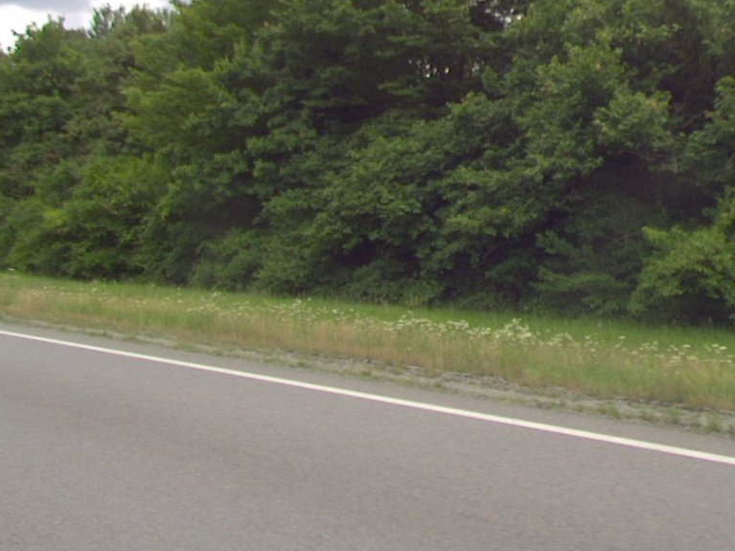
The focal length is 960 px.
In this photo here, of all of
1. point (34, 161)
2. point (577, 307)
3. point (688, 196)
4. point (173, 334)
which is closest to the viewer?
point (173, 334)

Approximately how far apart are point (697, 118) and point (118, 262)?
20.5 m

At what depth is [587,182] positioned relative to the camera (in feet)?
62.9

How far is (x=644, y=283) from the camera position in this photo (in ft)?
59.0

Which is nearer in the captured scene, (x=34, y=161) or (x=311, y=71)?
(x=311, y=71)

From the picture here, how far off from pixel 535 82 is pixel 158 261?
626 inches

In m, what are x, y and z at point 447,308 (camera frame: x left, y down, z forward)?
(-1.80, 0.70, 21.40)

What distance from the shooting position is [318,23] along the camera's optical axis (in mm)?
25835

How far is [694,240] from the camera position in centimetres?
1594

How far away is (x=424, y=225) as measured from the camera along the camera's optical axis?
2238 centimetres

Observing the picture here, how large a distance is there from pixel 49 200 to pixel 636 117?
29.3 meters

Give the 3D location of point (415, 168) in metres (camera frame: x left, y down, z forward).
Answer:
(-1.13, -2.40, 21.93)

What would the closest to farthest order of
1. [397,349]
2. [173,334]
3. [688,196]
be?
[397,349] → [173,334] → [688,196]

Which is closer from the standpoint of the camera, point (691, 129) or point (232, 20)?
point (691, 129)

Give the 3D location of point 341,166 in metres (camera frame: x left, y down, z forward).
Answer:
(0.65, -2.82, 25.51)

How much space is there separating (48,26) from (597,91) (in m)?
35.9

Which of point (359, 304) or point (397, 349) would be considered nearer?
point (397, 349)

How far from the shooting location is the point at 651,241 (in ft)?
51.0

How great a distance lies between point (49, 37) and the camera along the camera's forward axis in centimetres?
4692

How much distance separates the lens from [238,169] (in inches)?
1091

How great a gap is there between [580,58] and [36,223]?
25.2m

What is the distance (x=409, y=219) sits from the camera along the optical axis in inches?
855

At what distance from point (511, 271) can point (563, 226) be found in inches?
59.9
